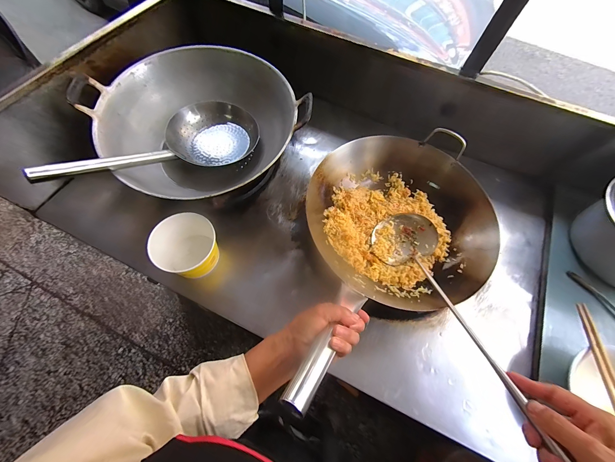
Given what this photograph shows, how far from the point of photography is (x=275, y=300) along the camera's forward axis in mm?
514

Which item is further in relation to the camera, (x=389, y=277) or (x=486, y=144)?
(x=486, y=144)

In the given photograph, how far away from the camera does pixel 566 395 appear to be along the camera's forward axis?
275mm

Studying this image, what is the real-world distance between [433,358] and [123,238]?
0.682 meters

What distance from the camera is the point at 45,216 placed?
52.8cm

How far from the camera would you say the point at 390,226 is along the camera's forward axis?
56.3 cm

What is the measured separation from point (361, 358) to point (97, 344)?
1133 mm

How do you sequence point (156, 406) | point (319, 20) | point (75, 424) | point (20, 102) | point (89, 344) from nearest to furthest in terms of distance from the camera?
1. point (75, 424)
2. point (156, 406)
3. point (20, 102)
4. point (89, 344)
5. point (319, 20)

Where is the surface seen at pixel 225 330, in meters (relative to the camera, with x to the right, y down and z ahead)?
(-0.336, 0.404, 1.053)

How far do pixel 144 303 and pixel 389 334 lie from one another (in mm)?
1110

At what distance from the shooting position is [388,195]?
59.2cm

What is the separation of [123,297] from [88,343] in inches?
7.96

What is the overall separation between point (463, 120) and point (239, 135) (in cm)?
52.7

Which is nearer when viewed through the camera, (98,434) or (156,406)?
(98,434)

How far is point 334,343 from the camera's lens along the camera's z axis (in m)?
0.319

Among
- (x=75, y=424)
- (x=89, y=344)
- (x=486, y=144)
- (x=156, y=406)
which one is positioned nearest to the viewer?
(x=75, y=424)

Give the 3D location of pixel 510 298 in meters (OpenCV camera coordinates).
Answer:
(0.425, 0.141, 0.541)

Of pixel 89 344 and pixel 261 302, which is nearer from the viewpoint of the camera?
pixel 261 302

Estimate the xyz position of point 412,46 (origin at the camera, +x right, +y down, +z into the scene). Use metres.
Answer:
(0.641, -1.122, 1.574)

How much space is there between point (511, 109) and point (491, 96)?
5.2 cm

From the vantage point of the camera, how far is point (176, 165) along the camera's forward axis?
1.855ft

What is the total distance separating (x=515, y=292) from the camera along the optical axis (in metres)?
0.545

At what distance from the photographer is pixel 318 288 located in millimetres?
536
